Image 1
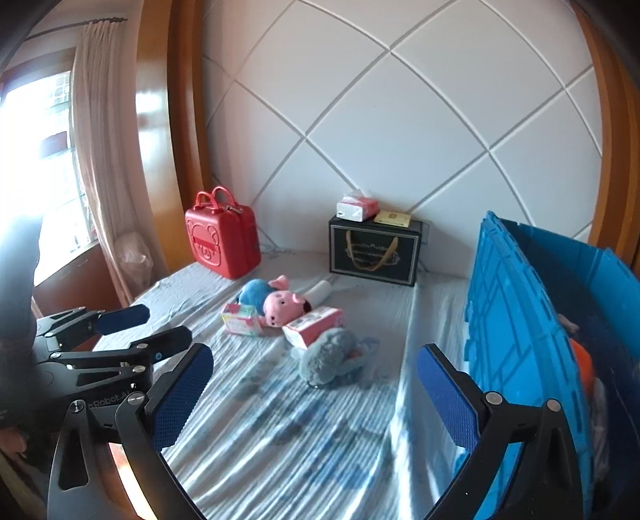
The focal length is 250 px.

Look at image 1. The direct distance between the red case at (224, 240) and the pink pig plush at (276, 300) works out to twelve inches.
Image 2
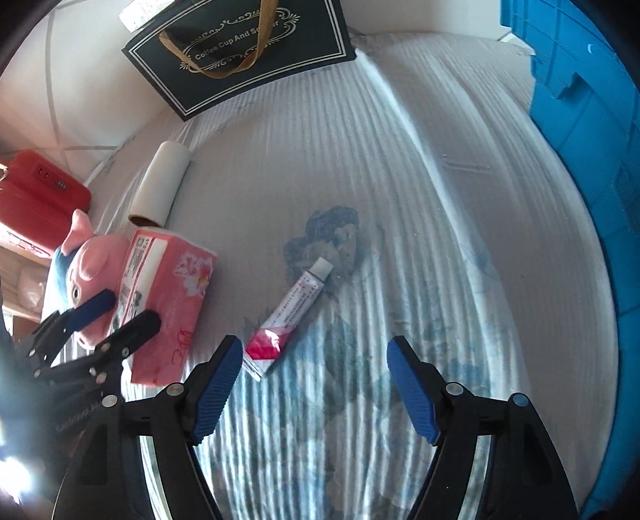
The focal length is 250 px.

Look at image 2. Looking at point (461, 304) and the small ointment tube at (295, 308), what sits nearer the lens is point (461, 304).
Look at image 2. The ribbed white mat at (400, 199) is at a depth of six inches.
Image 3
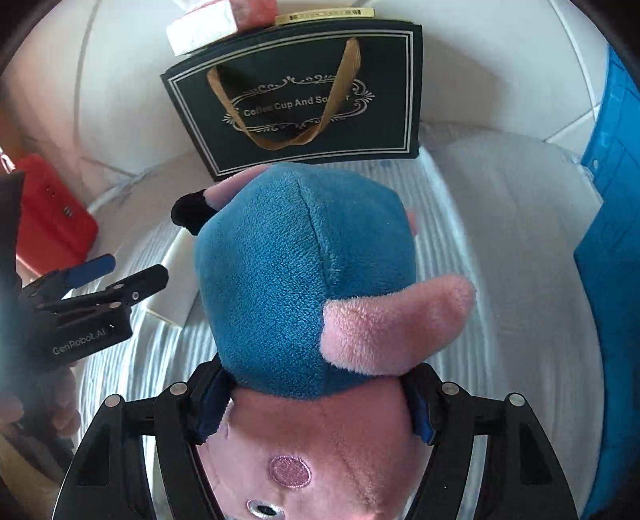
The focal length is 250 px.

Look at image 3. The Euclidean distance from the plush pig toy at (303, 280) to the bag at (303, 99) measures nine inches.
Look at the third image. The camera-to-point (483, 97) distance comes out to eleven inches.
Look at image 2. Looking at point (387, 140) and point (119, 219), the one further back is point (119, 219).
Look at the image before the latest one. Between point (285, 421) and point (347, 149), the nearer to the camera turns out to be point (285, 421).
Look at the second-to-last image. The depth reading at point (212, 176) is nine inches.
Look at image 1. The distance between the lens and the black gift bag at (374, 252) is twenty-nine inches.
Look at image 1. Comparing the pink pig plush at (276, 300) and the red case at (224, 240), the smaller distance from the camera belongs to the pink pig plush.
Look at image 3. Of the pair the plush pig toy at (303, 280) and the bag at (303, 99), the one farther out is the bag.
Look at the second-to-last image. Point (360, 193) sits seven inches from the camera.
